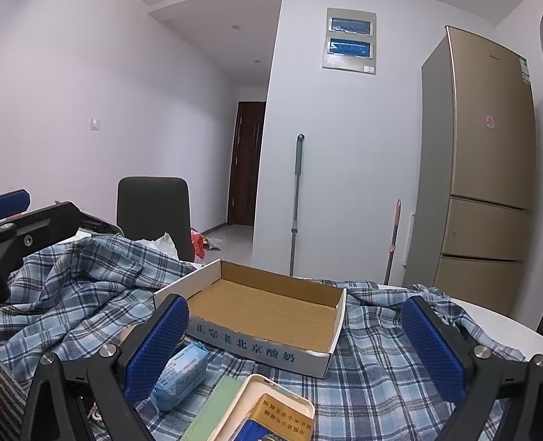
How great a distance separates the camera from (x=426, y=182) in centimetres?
113.7

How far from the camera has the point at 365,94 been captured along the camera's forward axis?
1.277m

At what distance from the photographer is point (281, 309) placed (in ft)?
1.261

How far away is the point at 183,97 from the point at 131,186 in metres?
2.016

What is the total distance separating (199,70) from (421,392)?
11.278 feet

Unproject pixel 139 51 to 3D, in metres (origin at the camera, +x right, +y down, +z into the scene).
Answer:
(-1.202, -1.482, 1.646)

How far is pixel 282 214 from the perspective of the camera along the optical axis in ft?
4.859

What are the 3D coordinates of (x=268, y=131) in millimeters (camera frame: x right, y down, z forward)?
(-24, -527, 1439)

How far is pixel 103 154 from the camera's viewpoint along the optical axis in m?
1.614

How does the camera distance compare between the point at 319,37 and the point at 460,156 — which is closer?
the point at 460,156

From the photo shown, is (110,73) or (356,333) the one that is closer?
(356,333)

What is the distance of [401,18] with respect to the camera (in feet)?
3.657

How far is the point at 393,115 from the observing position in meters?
1.257

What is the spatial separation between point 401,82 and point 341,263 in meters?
1.168

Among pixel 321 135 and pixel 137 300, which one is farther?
pixel 321 135

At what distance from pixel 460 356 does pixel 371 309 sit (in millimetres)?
351

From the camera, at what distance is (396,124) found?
126.0 centimetres

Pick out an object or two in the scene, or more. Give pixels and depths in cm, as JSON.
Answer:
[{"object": "blue tissue pack", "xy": [180, 373], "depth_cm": 18.4}, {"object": "green card", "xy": [210, 409], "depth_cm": 17.1}, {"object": "blue plaid cloth", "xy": [376, 380], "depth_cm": 22.1}, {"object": "cream tray", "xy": [227, 422], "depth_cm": 14.4}, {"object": "empty cardboard tray box", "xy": [264, 311], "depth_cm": 37.4}]
